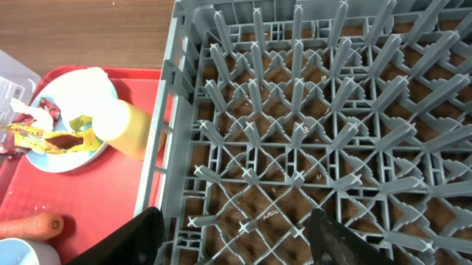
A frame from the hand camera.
Compared with panning right, does panning the camera left carry less or more chance of the yellow wrapper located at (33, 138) blocking the middle of the view? Answer: more
After mirroring the image top-to-bottom, on which side of the gripper, left or right, would the yellow wrapper sit? Answer: left
For the red serving tray located at (89, 193) to come late in a sideways sweep across the picture, which side should the sweep start on, right or left? Answer: right
